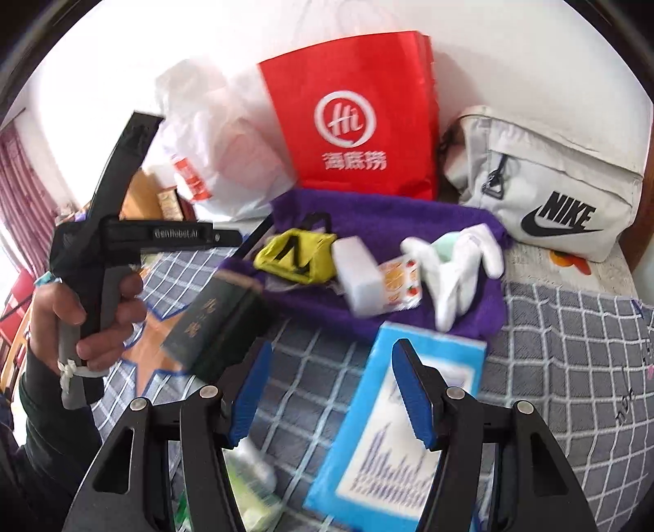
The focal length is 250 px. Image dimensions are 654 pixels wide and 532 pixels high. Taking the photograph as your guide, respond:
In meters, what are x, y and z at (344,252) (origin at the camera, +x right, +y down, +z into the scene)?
(0.013, -0.028, 0.268)

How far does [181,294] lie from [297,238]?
8.66 inches

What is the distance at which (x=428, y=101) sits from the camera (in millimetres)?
236

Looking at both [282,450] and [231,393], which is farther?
[282,450]

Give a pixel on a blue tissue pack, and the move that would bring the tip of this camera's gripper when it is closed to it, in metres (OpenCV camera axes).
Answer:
(401, 434), offset (0.045, 0.067, 0.011)

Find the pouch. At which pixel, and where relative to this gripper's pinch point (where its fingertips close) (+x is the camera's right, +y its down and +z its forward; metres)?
(296, 256), offset (-0.047, -0.066, 0.196)

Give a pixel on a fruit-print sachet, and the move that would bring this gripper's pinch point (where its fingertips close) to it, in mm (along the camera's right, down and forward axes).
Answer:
(403, 280), offset (75, -34, 135)

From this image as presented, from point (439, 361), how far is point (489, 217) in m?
0.224

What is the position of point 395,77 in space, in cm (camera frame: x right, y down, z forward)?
(7.4, -23.8, 22.1)

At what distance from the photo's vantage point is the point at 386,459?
0.131 metres

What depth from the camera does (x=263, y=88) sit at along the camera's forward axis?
0.382 m

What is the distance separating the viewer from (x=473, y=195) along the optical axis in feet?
0.992

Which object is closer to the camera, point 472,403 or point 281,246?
point 472,403

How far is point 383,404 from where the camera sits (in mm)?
157

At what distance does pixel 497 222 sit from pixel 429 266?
0.128m

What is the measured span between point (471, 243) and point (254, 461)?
28.8 centimetres

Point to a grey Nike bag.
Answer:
(548, 192)

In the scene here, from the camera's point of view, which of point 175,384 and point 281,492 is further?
point 175,384

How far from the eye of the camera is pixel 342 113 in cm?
28.4

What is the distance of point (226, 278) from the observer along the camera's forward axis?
273 millimetres

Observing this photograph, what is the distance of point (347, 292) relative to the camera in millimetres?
258
